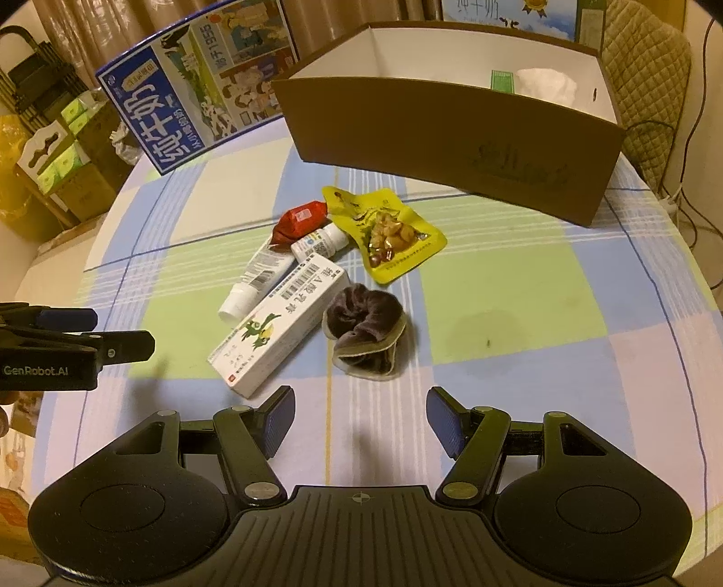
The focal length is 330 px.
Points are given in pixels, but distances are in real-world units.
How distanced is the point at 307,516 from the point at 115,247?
1.693 ft

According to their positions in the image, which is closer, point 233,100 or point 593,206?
point 593,206

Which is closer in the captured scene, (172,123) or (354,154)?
(354,154)

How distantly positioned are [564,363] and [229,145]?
529 millimetres

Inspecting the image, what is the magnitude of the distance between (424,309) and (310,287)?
0.092m

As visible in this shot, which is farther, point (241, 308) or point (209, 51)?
point (209, 51)

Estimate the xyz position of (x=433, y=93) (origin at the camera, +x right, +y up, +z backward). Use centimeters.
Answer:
(6.0, 18.2, -23.3)

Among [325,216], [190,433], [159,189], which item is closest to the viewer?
[190,433]

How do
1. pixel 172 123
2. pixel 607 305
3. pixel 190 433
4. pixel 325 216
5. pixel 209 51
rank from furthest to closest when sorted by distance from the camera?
pixel 172 123, pixel 209 51, pixel 325 216, pixel 607 305, pixel 190 433

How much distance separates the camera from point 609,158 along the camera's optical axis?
196mm

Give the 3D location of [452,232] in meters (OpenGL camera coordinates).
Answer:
(0.084, 0.074, -0.298)

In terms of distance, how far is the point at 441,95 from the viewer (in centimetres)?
23.2

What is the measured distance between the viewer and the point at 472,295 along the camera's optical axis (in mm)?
261

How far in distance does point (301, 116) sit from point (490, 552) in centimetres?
38.6

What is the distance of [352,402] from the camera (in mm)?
235

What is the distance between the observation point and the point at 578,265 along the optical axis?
25.4cm

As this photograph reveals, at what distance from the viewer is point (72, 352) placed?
0.386 feet

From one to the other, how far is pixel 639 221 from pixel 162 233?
22.67 inches

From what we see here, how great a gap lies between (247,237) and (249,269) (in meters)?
0.066

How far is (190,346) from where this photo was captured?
28.8 cm

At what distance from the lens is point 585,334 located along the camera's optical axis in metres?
0.223

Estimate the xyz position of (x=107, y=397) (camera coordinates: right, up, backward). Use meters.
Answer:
(-0.270, -0.091, -0.277)

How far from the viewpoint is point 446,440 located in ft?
0.331
